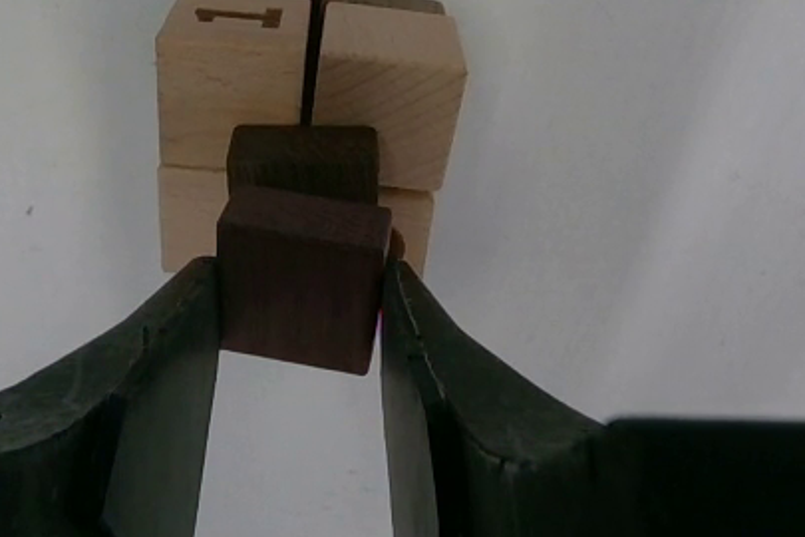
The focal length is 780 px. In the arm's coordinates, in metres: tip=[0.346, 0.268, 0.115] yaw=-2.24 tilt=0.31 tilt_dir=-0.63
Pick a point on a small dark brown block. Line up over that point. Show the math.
Small dark brown block: pixel (301, 257)
Going straight down, the gripper lands at: (299, 272)
Offset right in the picture ≈ 0.001 m
Offset up in the picture ≈ 0.011 m
Picture right, in the arm's axes = (cos(yaw), sin(yaw)) = (cos(-2.24), sin(-2.24)) = (-0.620, -0.784)
Picture up, in the arm's axes = (-sin(yaw), cos(yaw)) = (0.784, -0.620)
Move = offset right · picture right + offset up · picture up = 0.001 · (-0.620, -0.784) + 0.011 · (0.784, -0.620) = (0.008, -0.008) m
New position = tip + move = (0.346, 0.268) + (0.008, -0.008) = (0.354, 0.260) m
Distance to move = √(0.008² + (-0.008)²) = 0.011 m
Lined up before the move (within 0.02 m)? 0.011 < 0.02, so yes
